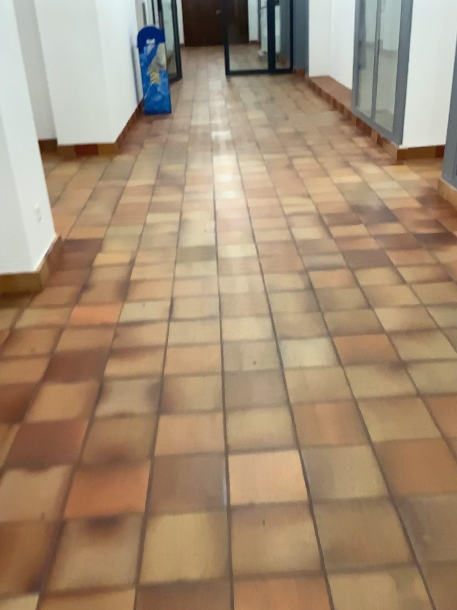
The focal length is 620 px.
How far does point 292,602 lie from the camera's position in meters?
1.56

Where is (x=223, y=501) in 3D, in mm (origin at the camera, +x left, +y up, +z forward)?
(16, -603, 1908)

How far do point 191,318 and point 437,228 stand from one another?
1.94 m

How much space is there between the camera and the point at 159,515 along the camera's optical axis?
1869 millimetres

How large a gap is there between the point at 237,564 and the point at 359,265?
7.26 ft

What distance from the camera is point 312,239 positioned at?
13.0 ft

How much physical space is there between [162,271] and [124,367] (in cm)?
105

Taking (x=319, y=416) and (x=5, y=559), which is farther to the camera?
(x=319, y=416)

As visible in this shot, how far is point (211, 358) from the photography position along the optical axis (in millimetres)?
2687

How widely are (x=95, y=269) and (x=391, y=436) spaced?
2.15 metres

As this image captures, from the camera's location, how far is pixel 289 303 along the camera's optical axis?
314 cm

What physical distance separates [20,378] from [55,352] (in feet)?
0.72

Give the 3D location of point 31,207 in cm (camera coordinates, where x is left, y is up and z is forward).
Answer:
(108, 53, 346)

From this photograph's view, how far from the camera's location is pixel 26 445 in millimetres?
2219

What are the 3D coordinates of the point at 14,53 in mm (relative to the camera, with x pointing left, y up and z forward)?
(1118, 1310, 3311)

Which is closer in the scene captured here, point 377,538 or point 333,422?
point 377,538

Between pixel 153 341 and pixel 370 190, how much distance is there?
270 centimetres

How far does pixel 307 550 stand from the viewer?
171cm

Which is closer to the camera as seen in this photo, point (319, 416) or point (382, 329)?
point (319, 416)

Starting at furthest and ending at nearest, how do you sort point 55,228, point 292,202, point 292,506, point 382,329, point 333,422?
point 292,202, point 55,228, point 382,329, point 333,422, point 292,506

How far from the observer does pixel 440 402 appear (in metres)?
2.32

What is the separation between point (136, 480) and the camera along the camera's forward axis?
2015 mm

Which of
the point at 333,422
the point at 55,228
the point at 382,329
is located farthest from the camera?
the point at 55,228
